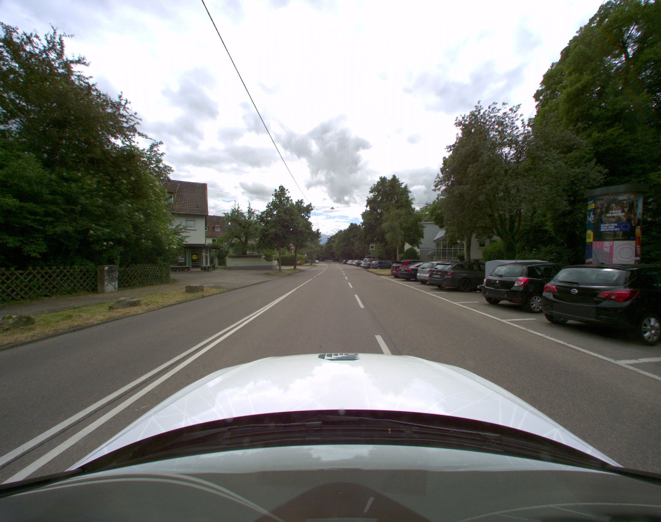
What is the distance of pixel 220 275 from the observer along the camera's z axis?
77.3ft

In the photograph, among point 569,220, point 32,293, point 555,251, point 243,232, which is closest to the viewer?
point 32,293

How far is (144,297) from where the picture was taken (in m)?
9.52

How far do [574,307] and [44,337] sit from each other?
36.4 feet

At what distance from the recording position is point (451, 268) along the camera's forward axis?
1179cm

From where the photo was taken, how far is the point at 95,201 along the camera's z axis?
32.4 ft

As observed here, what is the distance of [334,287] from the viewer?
1407 centimetres

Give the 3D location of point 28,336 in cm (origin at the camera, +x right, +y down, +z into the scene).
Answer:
(-622, 154, 502)

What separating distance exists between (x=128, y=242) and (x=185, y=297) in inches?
175

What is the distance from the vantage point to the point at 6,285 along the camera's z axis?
7.85 metres

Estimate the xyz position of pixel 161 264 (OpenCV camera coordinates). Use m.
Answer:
(-10.36, 0.31, 14.76)

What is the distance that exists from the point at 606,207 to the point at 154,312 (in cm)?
1620

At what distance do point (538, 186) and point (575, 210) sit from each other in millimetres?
6036

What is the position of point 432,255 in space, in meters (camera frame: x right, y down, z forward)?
(19.11, -0.90, 48.77)

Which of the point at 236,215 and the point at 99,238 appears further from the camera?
the point at 236,215

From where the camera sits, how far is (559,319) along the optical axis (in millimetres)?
5964

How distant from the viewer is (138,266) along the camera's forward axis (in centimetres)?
1286

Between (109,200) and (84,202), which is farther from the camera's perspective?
(109,200)

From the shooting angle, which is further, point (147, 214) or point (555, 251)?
point (555, 251)

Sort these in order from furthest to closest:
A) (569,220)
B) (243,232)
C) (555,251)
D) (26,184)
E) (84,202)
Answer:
(243,232)
(555,251)
(569,220)
(84,202)
(26,184)

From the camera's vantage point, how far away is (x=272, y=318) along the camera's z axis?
6541mm

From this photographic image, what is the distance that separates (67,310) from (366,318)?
8646 millimetres

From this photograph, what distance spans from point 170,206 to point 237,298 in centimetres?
1086
